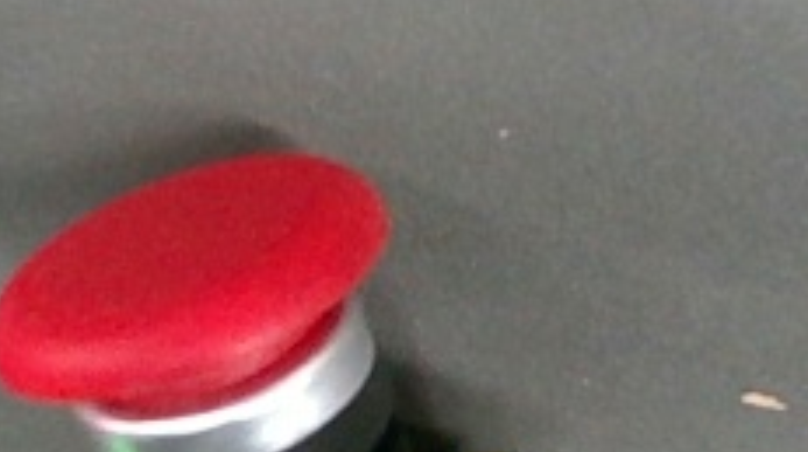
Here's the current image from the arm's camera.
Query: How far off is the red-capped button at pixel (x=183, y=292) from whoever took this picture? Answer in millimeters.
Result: 121 mm
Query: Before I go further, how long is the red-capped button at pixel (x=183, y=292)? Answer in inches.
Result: 1.5 in
